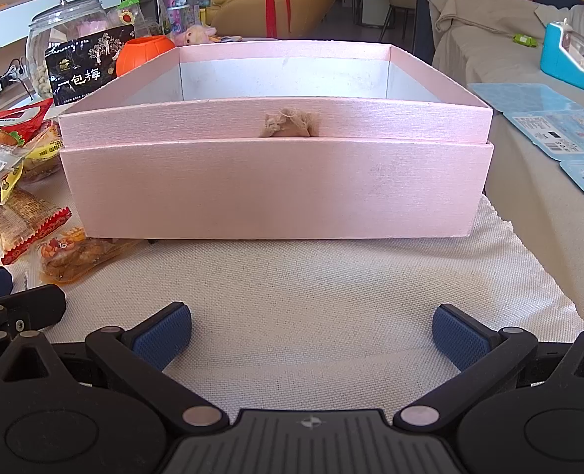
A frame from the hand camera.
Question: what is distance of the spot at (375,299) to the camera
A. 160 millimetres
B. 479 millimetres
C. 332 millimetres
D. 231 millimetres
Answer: A. 160 millimetres

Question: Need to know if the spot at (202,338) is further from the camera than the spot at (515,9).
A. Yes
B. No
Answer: B. No

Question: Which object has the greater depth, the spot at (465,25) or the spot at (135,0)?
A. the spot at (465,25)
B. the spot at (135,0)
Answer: A. the spot at (465,25)

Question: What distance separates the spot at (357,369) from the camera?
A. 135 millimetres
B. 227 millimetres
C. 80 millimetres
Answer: A. 135 millimetres

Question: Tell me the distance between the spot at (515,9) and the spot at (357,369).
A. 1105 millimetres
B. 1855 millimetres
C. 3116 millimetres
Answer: B. 1855 millimetres

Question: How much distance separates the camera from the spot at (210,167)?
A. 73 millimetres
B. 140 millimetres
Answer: B. 140 millimetres

